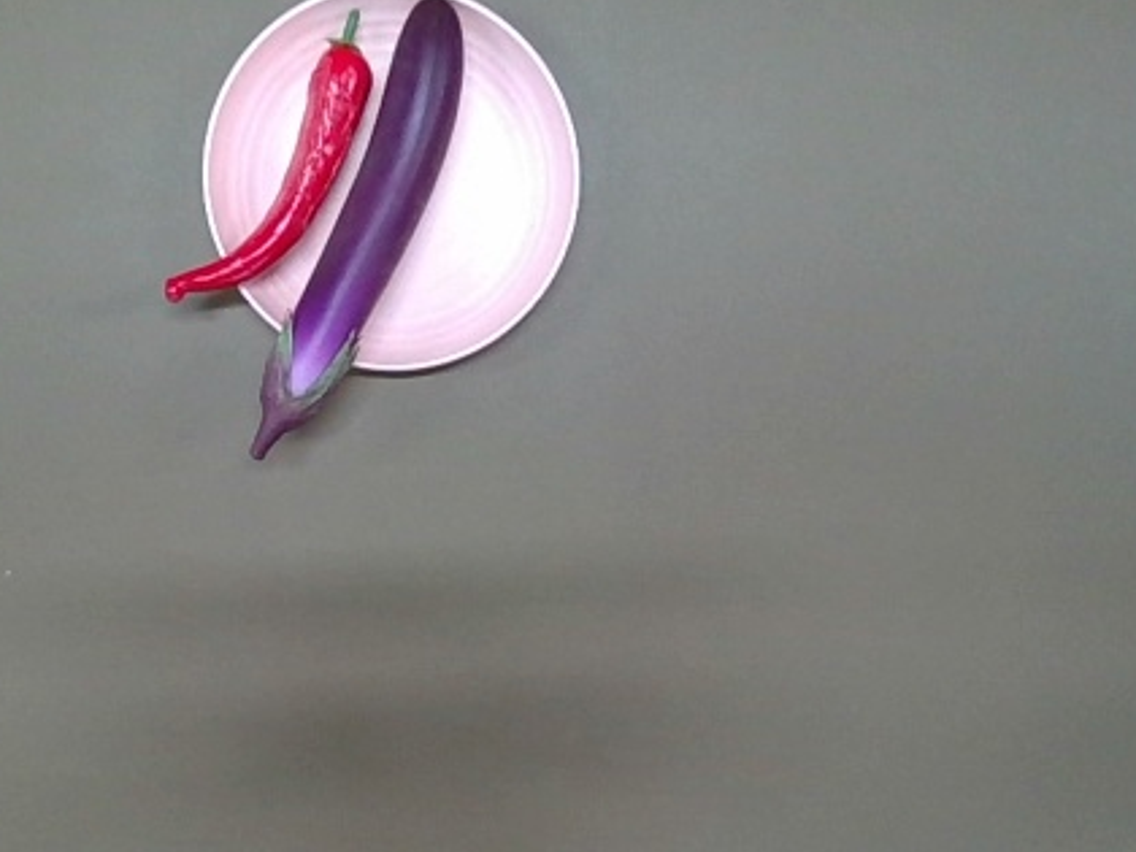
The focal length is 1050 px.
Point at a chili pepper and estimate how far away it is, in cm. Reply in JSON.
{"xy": [342, 74], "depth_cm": 53.6}
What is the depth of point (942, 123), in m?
0.57
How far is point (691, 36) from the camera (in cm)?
56.2
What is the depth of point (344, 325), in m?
0.54
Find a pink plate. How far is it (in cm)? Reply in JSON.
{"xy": [493, 236], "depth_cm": 57.1}
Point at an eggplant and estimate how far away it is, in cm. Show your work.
Pixel: (312, 355)
Opposite edges: (288, 430), (456, 11)
Size in the image = √((456 − 288)² + (430 − 11)²) = 451 px
Actual size ≈ 23.0 cm
Depth = focal length × actual size / size in the image = 1050 × 23.0 / 451 = 53.5 cm
